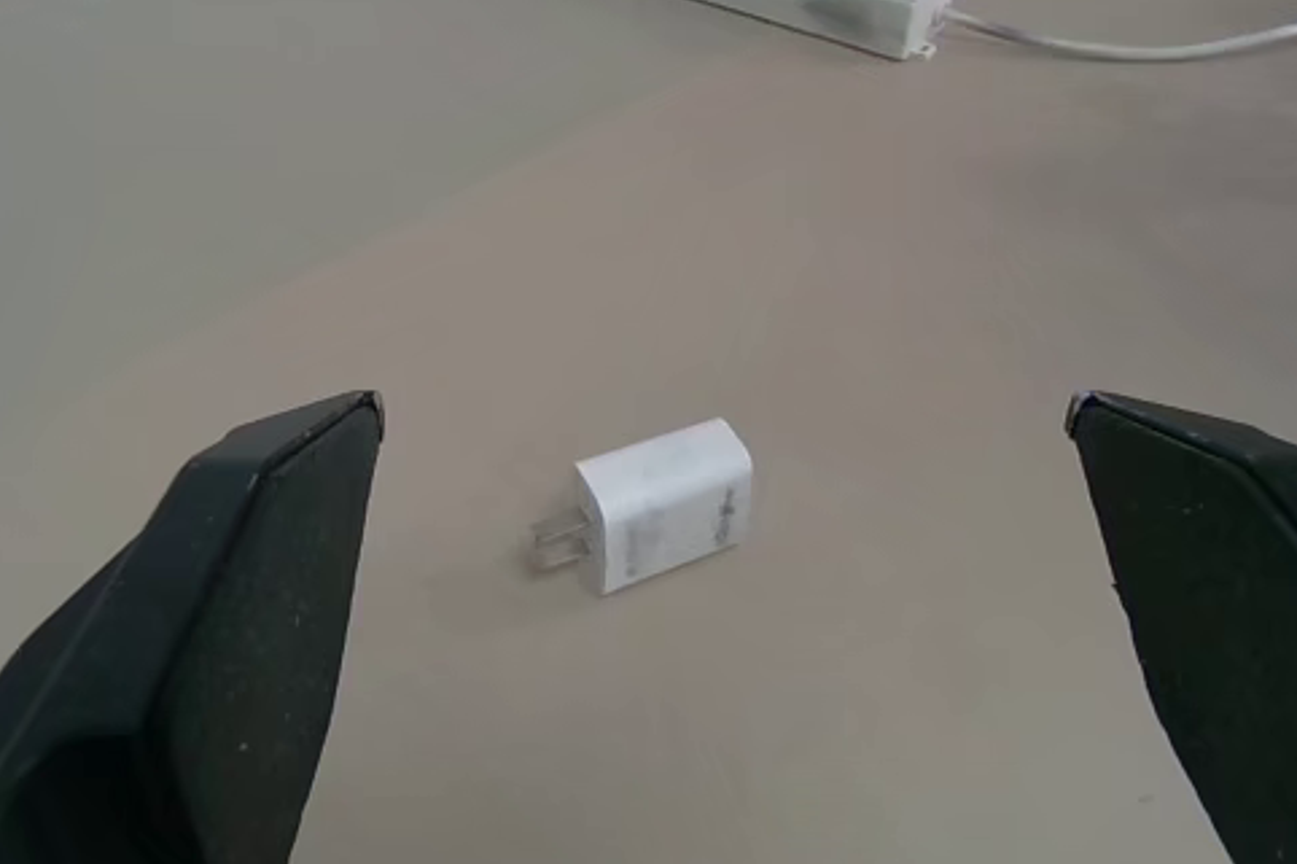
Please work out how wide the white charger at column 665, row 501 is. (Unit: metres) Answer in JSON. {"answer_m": 0.036}
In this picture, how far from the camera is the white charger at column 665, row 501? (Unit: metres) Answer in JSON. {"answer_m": 0.277}
